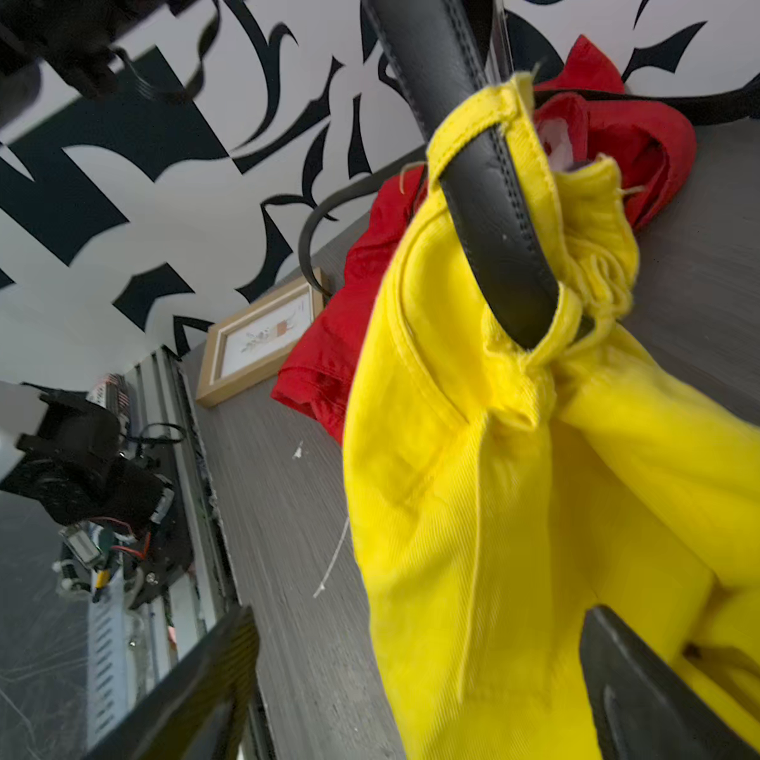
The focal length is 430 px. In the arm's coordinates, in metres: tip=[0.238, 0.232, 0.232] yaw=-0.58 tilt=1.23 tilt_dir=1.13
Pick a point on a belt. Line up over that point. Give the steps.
Belt: at (494, 218)
Going straight down, the gripper lands at: (568, 733)
Offset right in the picture ~ 0.032 m, after correcting for the viewing angle (in raw pixels, the point is left of the landing spot)
Offset up in the picture ~ 0.105 m
Picture right, in the arm's axes = (cos(yaw), sin(yaw)) = (cos(-0.58), sin(-0.58)) = (0.836, -0.548)
Picture up, in the arm's axes = (-sin(yaw), cos(yaw)) = (0.548, 0.836)
Move = offset right * picture right + offset up * picture up = 0.032 * (0.836, -0.548) + 0.105 * (0.548, 0.836) = (0.084, 0.070) m
Target = tip + move = (0.238, 0.232) + (0.084, 0.070) = (0.322, 0.302) m
Distance to move = sqrt(0.084**2 + 0.070**2) = 0.109 m
Lined up before the move (within 0.02 m)? 0.109 >= 0.02, so no
